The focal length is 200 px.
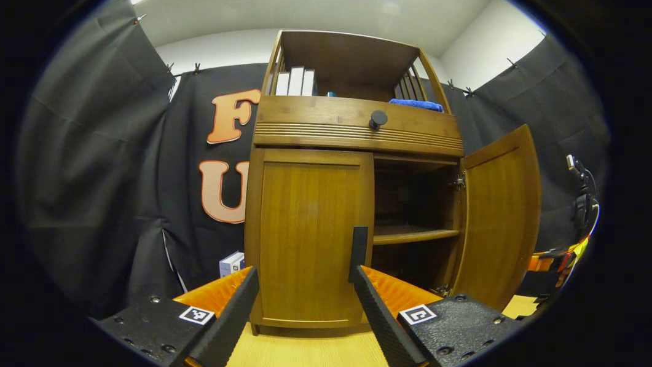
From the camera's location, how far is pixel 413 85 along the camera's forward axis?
2.165ft

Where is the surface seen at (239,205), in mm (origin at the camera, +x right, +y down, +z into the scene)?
(-364, 108, 770)

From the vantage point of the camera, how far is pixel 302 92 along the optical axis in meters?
0.518

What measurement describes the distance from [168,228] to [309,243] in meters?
0.740

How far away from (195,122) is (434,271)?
1.220 metres

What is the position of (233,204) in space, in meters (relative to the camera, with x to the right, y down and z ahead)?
(-0.393, 0.106, 0.768)

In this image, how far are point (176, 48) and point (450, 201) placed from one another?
9.487ft

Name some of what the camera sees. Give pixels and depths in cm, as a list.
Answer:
- small box (231,264): 47.7 cm
- shelf (415,233): 48.3 cm
- wooden shoe cabinet (356,127): 42.9 cm
- blue cloth (417,104): 48.8 cm

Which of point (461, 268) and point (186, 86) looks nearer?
point (461, 268)

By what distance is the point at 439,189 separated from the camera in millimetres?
556

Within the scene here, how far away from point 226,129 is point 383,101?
75.9 centimetres

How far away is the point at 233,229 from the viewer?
0.769 meters

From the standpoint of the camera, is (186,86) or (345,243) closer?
(345,243)

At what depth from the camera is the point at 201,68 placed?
0.823 metres

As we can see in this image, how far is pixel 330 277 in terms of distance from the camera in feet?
1.290

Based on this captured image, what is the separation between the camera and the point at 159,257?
1.929 ft

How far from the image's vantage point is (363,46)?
598 millimetres
